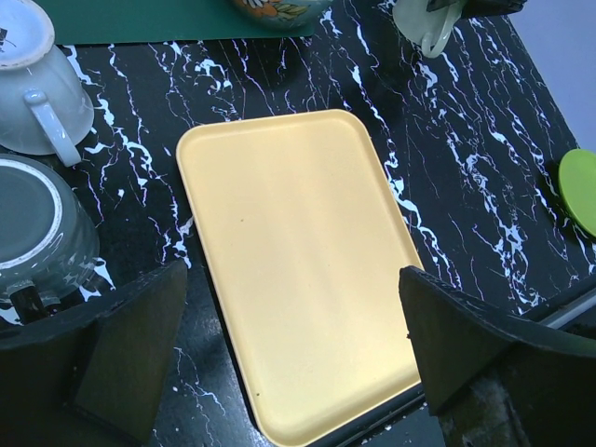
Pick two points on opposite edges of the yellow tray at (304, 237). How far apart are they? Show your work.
Physical size ~ 30.8 cm
Edge pixels: (270, 118), (359, 414)
Apparent size = sqrt((359 - 270)**2 + (414 - 118)**2) = 309 px
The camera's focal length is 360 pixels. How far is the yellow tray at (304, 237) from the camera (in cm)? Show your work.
Depth = focal length * physical size / apparent size = 360 * 30.8 / 309 = 35.9 cm
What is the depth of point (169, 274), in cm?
12.7
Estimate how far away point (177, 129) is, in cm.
36.0
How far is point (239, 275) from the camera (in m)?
0.335
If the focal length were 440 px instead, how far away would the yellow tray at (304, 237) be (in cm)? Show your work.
Depth = focal length * physical size / apparent size = 440 * 30.8 / 309 = 43.9 cm
